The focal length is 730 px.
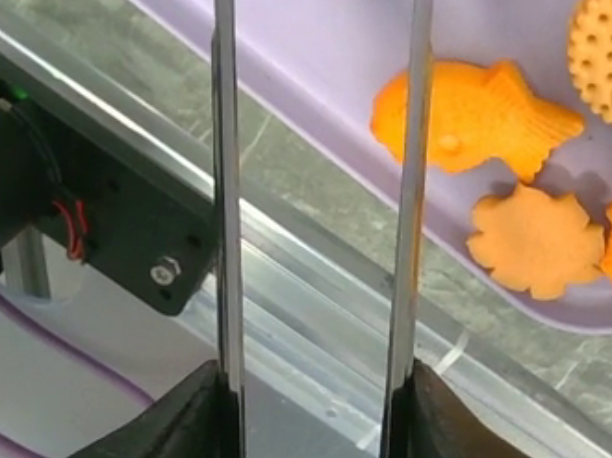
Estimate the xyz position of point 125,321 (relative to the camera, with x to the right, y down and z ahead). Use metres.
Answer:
(-0.090, 0.047, 0.368)

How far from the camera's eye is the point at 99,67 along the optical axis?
287 millimetres

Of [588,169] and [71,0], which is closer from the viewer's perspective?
[588,169]

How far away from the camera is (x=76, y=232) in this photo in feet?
1.054

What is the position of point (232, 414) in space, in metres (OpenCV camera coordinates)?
(-0.014, 0.035, 0.136)

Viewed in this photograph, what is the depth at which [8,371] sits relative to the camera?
0.440 m

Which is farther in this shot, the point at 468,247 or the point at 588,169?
the point at 468,247

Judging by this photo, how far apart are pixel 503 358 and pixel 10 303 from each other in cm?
26.3

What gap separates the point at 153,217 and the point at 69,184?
40 millimetres

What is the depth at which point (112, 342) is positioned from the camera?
0.383 meters

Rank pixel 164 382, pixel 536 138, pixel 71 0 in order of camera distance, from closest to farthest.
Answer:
pixel 536 138
pixel 71 0
pixel 164 382

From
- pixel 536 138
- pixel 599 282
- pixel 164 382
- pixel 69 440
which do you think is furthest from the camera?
pixel 69 440

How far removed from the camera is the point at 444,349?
295mm

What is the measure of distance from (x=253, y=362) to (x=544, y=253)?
0.164 metres

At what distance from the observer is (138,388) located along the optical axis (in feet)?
1.296

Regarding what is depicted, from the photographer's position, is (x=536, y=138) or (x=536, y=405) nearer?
(x=536, y=138)

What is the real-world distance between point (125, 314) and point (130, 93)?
4.87 inches

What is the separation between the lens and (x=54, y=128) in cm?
29.6

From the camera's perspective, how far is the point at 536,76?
0.705 ft

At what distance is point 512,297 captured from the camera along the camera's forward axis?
0.250 m

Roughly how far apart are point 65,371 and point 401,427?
0.327m

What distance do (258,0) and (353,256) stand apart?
10.3cm

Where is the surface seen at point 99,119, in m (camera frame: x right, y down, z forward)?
(-0.082, -0.043, 0.297)
